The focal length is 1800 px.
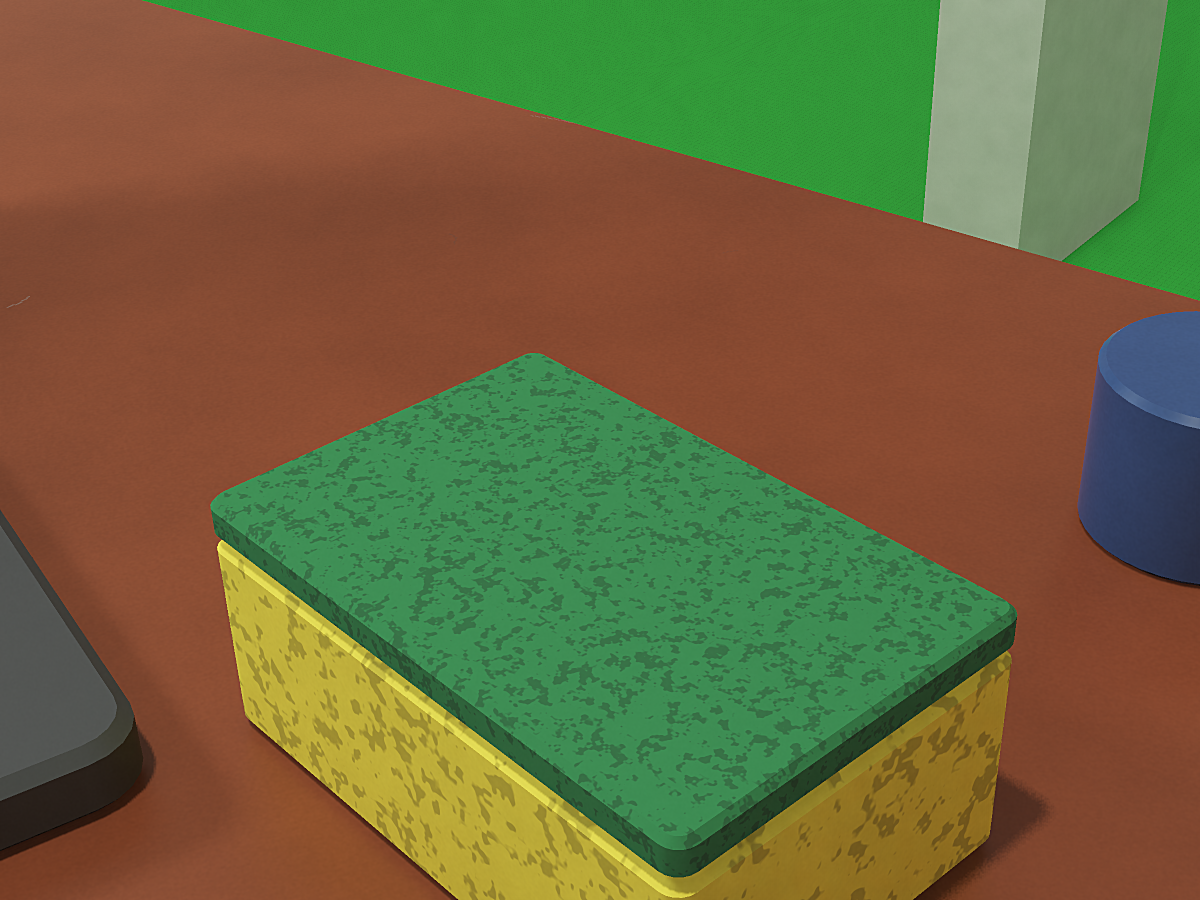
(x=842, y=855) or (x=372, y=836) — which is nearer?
(x=842, y=855)

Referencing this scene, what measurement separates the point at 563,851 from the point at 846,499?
0.399 feet

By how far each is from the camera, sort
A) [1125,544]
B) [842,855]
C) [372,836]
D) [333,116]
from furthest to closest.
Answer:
[333,116], [1125,544], [372,836], [842,855]

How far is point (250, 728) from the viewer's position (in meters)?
0.264

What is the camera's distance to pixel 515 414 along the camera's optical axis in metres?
0.262

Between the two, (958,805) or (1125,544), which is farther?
(1125,544)

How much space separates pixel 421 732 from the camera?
0.727 feet

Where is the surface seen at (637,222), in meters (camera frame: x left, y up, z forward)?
(-0.008, 0.051, 0.408)

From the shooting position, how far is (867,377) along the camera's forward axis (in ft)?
1.137

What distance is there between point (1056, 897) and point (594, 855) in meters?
0.069

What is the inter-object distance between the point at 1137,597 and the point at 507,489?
108 mm

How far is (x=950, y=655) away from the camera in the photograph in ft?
0.699

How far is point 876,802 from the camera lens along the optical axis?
0.213 m

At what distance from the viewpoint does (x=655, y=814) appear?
0.191 meters

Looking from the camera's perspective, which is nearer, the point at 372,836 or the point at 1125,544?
the point at 372,836

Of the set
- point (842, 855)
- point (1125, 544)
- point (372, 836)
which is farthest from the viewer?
point (1125, 544)

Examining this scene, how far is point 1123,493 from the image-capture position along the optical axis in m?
0.287

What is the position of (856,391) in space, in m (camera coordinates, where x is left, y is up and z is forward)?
(-0.049, 0.011, 0.342)

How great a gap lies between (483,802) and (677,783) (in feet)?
0.102

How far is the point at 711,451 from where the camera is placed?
252 mm

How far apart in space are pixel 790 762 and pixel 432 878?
63 mm

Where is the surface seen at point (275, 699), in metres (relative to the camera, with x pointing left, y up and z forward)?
(0.045, -0.035, 0.253)

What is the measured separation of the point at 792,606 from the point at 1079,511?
0.328 feet
